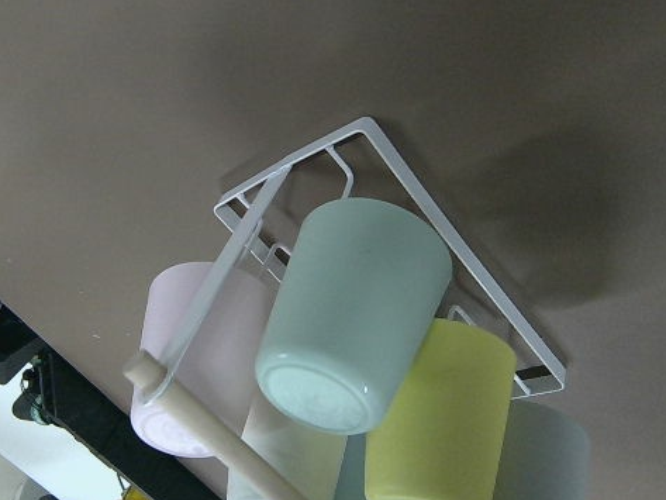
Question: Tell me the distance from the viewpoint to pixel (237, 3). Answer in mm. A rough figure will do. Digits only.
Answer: 342

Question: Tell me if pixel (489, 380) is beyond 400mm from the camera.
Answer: no

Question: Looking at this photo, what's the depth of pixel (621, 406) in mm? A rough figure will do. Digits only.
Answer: 455

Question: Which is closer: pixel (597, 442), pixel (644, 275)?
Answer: pixel (644, 275)

